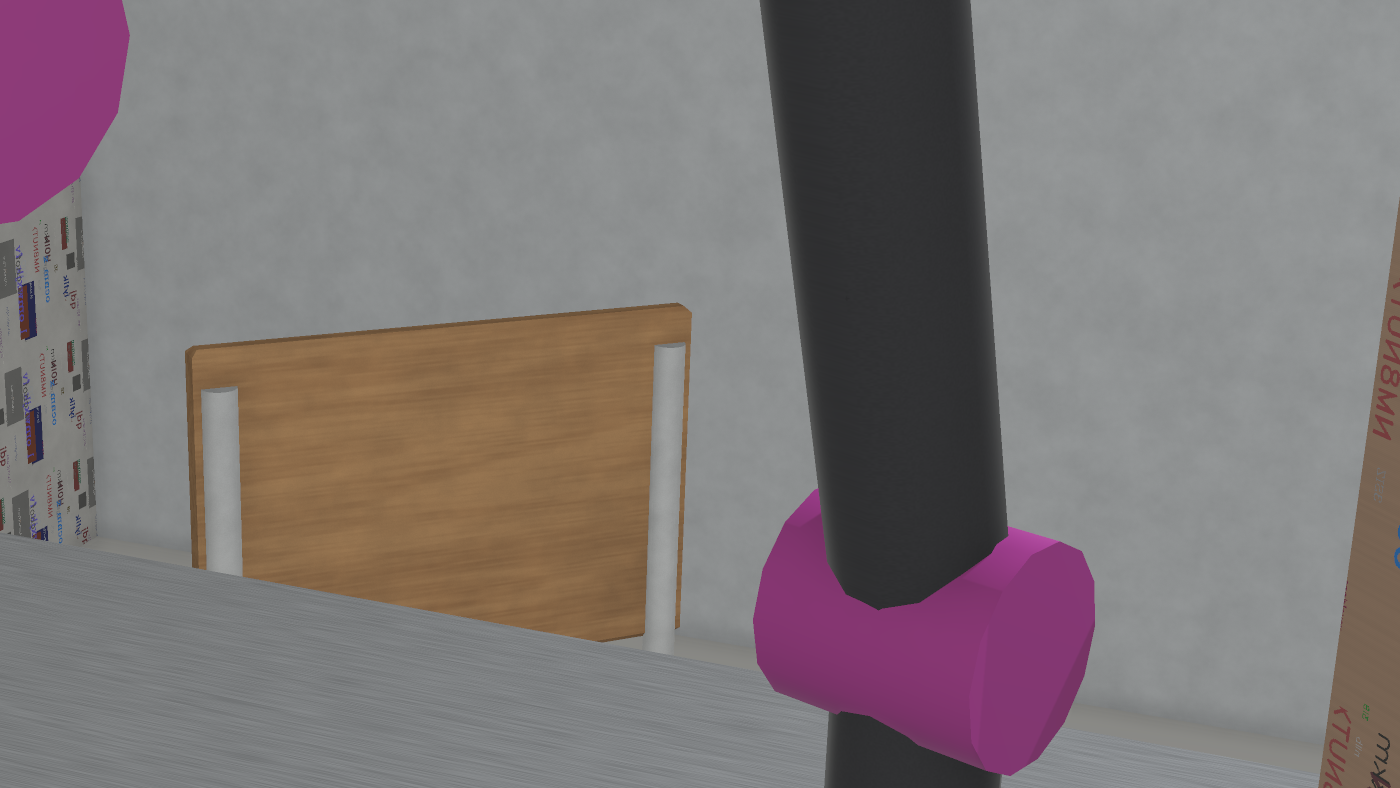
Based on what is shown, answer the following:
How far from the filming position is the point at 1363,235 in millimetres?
2756

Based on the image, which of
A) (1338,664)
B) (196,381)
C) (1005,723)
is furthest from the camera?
(196,381)

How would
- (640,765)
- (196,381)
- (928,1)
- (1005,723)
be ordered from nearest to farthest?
1. (928,1)
2. (1005,723)
3. (640,765)
4. (196,381)

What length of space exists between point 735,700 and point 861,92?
16.94 inches

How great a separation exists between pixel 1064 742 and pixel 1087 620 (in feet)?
0.926

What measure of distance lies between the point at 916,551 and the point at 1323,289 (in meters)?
2.411

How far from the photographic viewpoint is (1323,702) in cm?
294.1

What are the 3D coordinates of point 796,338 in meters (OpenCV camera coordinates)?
(0.138, -0.080, 3.043)

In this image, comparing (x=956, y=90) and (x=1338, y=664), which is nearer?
(x=956, y=90)

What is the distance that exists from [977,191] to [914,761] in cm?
15.0

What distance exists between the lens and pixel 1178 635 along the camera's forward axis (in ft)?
9.782

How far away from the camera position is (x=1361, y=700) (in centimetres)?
62.3

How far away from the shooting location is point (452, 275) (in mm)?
3191

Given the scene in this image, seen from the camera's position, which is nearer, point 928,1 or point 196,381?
point 928,1

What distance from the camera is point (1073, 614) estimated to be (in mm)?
542

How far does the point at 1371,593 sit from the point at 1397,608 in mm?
11

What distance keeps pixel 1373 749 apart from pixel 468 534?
3.897 feet

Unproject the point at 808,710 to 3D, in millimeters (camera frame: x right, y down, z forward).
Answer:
(43, 125, 837)

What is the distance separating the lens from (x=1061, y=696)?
547 mm

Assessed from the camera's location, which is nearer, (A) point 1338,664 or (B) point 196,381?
(A) point 1338,664

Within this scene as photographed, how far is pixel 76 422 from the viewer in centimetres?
343.0

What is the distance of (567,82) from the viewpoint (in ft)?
10.002

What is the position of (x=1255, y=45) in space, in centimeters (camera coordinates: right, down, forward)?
(71.6, -44.9, 273.5)
